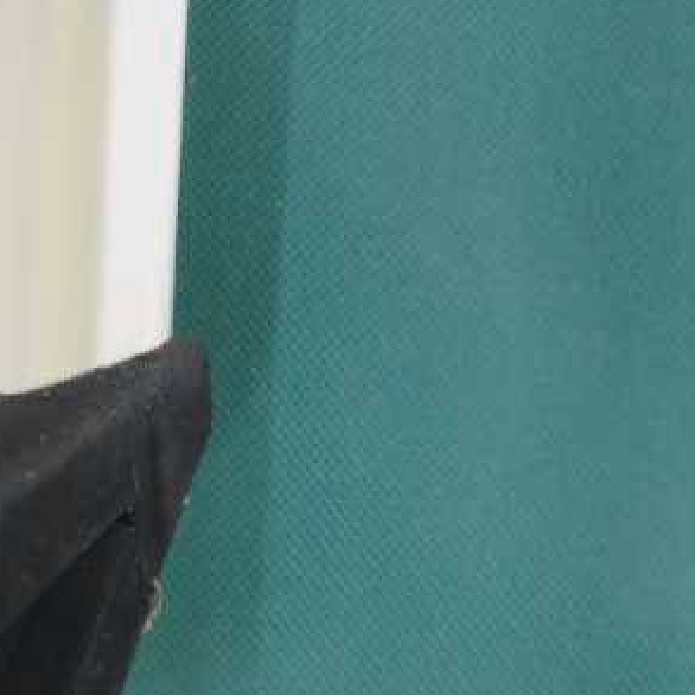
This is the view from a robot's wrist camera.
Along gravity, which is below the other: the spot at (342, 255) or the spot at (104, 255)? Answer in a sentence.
The one that's lower is the spot at (342, 255).
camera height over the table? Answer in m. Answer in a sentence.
The lens's height over the table is 0.240 m.
